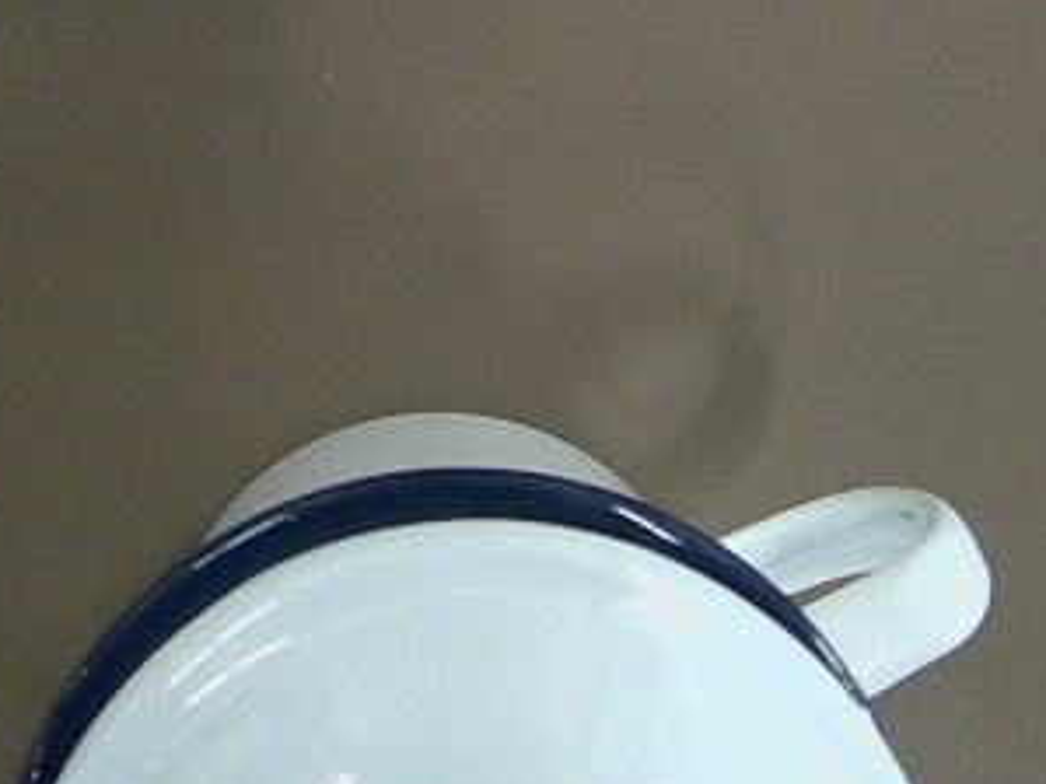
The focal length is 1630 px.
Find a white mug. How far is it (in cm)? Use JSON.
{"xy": [467, 782], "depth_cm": 15.9}
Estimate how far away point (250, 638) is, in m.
0.17
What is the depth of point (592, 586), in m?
0.17
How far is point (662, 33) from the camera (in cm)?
28.9
